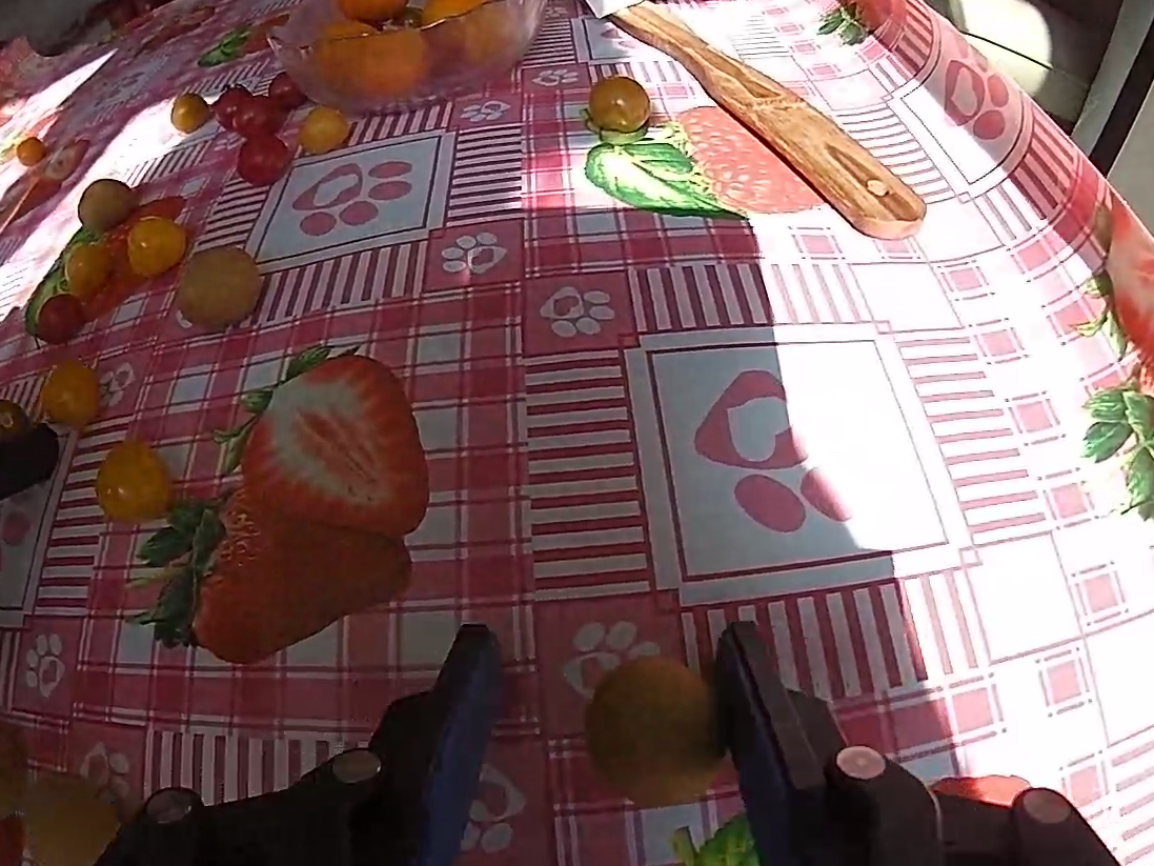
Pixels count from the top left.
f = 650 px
- If a vertical crop line were drawn between the yellow tomato seen at [133, 486] and the yellow fruit seen at [652, 743], which side, right or left, should you keep to retain the yellow fruit seen at [652, 743]?
- right
- Suppose someone insists the yellow tomato seen at [133, 486] is not farther from the camera than the red tomato seen at [261, 158]. Are they wrong or right?
- right
- If the image were wrongly displayed as its mirror image, which way would one look from the yellow fruit seen at [652, 743] to find the red tomato seen at [261, 158], right or left?
- right
- If we cropped this photo down to only its left half, would the yellow tomato seen at [133, 486] still be in it?
- yes
- Which of the yellow tomato seen at [133, 486] or the red tomato seen at [261, 158] could the wrist camera touch with a longer straight move?
- the red tomato
